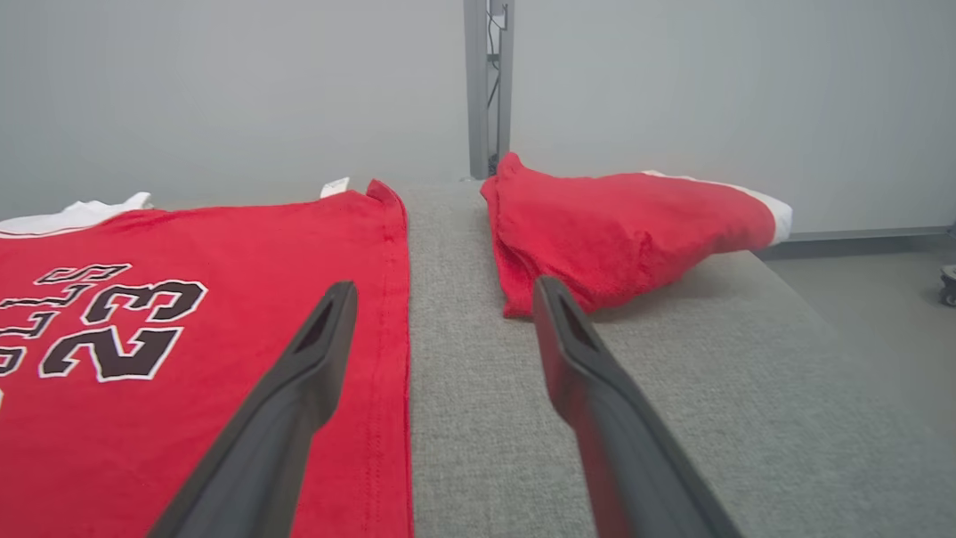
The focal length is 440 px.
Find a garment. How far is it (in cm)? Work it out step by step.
Pixel: (614, 232)
Opposite edges: (492, 236), (792, 216)
Apparent span = √((792 − 492)² + (236 − 216)²) = 301 px
Real span ≈ 17.7 cm
Depth = focal length × real span ÷ apparent span = 440 × 17.7 ÷ 301 = 25.9 cm
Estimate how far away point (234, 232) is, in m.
0.373
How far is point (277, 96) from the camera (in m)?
0.691
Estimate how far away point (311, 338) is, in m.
0.091
